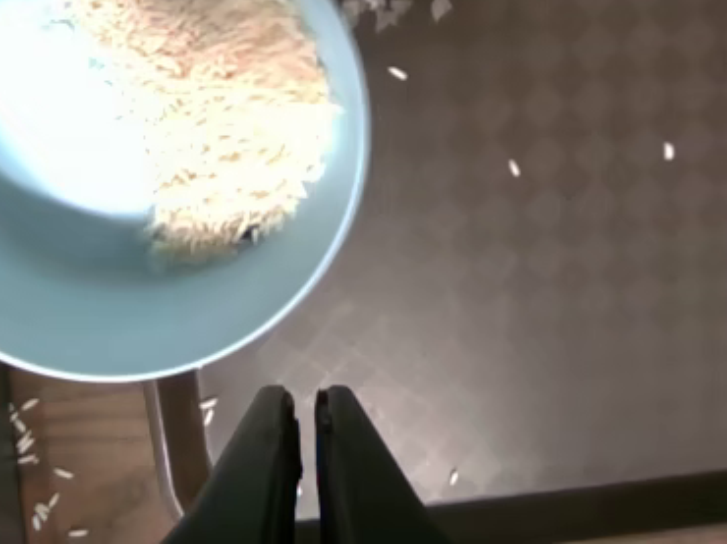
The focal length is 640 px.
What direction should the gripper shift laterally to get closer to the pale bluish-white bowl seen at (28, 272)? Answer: left
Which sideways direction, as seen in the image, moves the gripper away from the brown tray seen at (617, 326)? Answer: left
